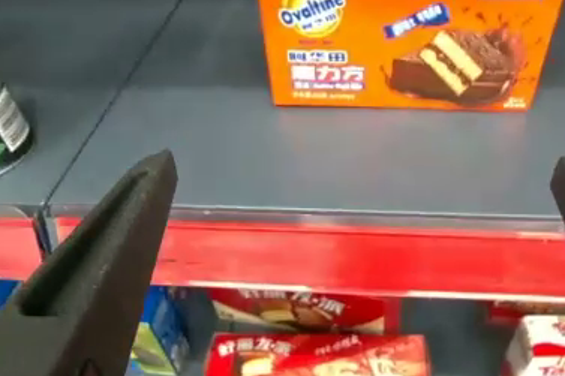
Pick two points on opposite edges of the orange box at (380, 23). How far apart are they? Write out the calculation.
Actual size ≈ 18.9 cm
Opposite edges: (263, 23), (555, 23)
Size in the image = 555 − 263 = 292 px
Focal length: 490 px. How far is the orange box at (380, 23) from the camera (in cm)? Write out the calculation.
Distance = focal length × actual size / size in the image = 490 × 18.9 / 292 = 31.7 cm
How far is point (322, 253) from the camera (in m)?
0.285
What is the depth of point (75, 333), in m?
0.072
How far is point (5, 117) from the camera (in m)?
0.313
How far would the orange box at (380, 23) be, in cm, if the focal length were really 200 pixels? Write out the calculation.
Distance = focal length × actual size / size in the image = 200 × 18.9 / 292 = 12.9 cm
